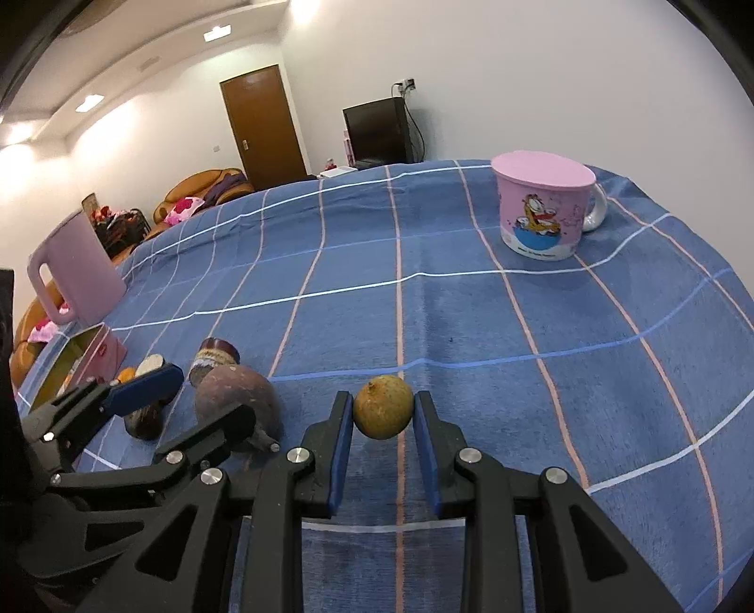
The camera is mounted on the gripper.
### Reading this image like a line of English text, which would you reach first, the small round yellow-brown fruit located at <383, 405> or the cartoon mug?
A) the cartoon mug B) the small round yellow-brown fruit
B)

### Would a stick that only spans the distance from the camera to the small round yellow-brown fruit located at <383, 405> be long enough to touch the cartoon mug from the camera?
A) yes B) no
B)

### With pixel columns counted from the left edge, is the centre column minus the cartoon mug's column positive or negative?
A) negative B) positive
A)

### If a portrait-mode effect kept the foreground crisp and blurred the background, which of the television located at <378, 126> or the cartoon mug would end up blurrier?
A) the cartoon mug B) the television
B)

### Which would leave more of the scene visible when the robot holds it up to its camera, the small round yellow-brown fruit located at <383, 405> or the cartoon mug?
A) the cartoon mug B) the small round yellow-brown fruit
B)

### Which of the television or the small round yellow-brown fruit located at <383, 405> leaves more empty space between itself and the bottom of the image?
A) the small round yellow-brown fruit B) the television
B)

